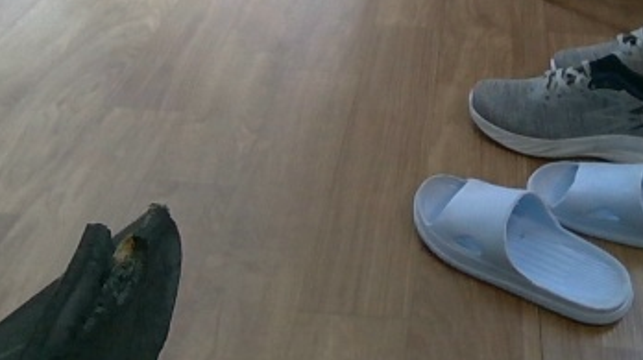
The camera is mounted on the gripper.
Question: Asked which side of the white slipper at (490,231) the grey shoe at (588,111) is on, which answer would be a lie, left or right?
1: right 2: left
Answer: 2

Question: If a tracker's offset is estimated x minus true x (rightward positive), and it put the estimate on the grey shoe when the truth was the white slipper, is the offset negative or positive?
1: positive 2: negative
Answer: 1

Question: If the items were numbered upward starting from the bottom of the picture, which of the grey shoe or the white slipper gets the smaller number?
1: the white slipper 2: the grey shoe
Answer: 1

